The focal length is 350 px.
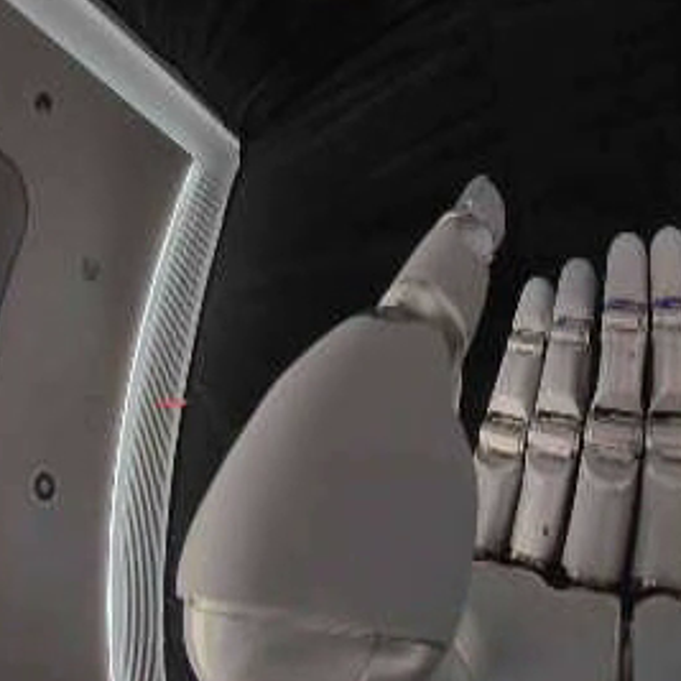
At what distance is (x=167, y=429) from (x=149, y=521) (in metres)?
0.267

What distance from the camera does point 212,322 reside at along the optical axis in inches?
48.72

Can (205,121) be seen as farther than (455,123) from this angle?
Yes

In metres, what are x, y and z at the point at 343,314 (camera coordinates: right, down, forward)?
(0.005, -0.046, 0.798)

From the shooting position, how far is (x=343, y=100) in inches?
42.95

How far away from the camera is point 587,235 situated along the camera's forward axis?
1.545 feet

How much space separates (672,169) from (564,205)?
8.30 inches

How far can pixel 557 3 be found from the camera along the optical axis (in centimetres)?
62.8

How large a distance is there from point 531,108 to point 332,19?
2.807 ft

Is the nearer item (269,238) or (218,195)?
(269,238)

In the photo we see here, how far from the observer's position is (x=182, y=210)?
1349mm

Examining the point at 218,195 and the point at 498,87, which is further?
the point at 218,195

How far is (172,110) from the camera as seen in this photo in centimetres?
134.3

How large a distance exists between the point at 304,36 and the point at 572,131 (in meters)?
1.057

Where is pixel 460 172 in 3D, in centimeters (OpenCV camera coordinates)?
(24.3, -29.3, 68.3)

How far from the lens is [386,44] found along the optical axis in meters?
1.041

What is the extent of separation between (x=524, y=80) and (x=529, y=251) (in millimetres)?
379

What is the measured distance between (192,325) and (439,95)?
3.509ft

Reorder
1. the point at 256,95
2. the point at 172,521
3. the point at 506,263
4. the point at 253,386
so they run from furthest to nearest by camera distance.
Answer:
the point at 256,95, the point at 172,521, the point at 253,386, the point at 506,263

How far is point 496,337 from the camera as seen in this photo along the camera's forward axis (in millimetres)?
541

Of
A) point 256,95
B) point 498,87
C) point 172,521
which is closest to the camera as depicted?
point 498,87

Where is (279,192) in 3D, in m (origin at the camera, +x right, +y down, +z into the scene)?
(-0.220, -0.398, 1.168)

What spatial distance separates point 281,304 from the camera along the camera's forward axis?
96.8 centimetres
